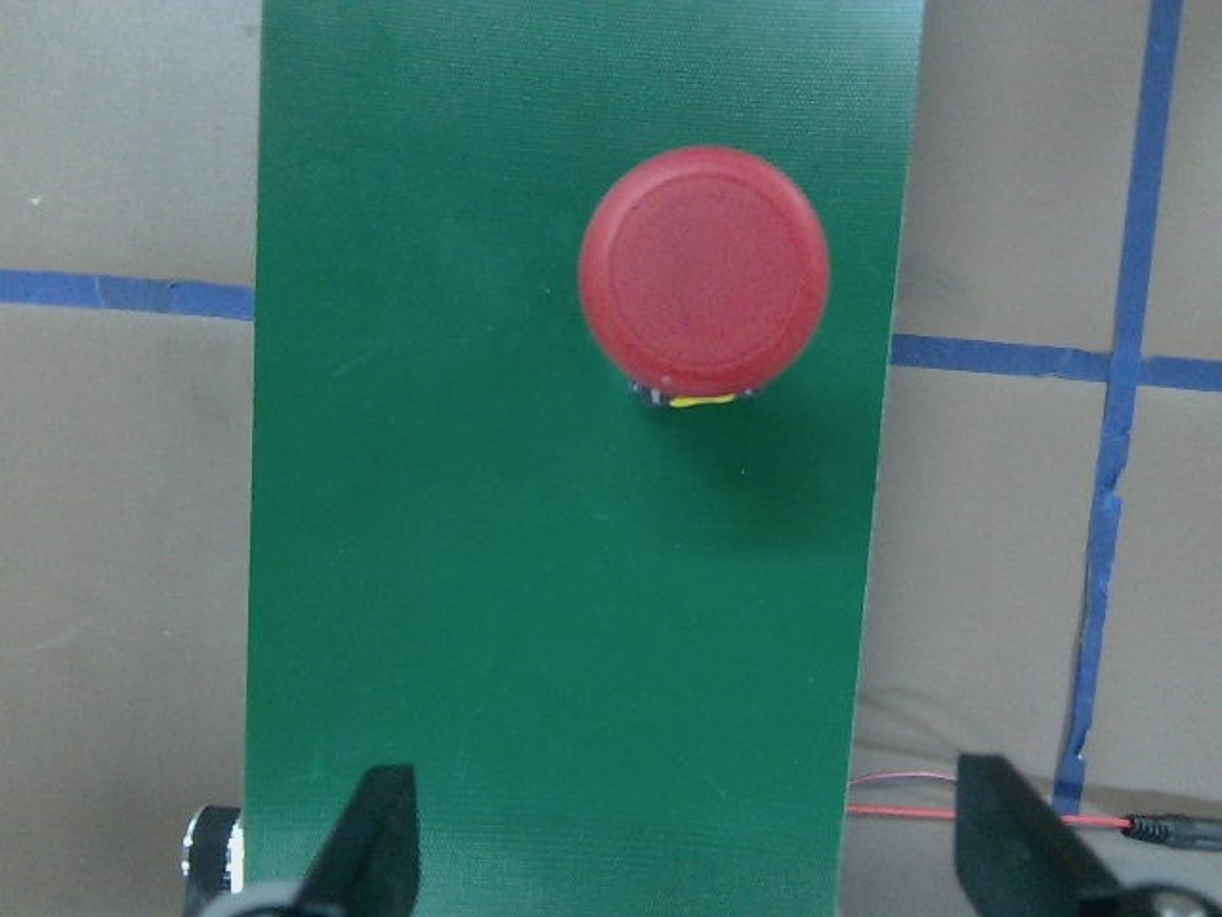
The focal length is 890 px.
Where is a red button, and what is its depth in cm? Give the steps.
Location: (707, 247)
Opposite edges: (704, 148), (704, 396)
Span in the image = 396 - 148 = 248 px
Real span ≈ 4.3 cm
Distance from the camera = focal length × real span / span in the image = 890 × 4.3 / 248 = 15.4 cm
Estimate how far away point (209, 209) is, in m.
0.272
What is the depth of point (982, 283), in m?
0.280
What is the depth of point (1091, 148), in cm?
27.6
